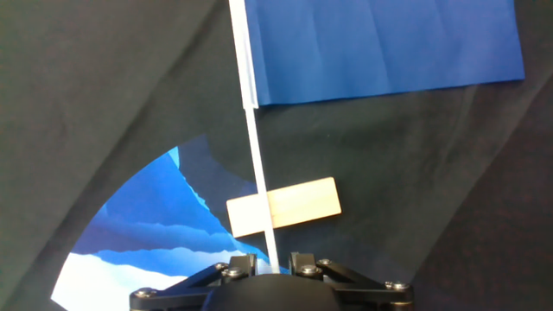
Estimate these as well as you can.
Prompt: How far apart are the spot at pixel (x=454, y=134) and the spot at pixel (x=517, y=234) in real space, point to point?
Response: About 3.3 inches

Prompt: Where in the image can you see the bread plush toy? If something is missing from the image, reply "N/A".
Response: N/A

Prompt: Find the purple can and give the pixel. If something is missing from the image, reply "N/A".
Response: N/A

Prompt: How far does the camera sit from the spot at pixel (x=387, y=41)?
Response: About 11.1 inches

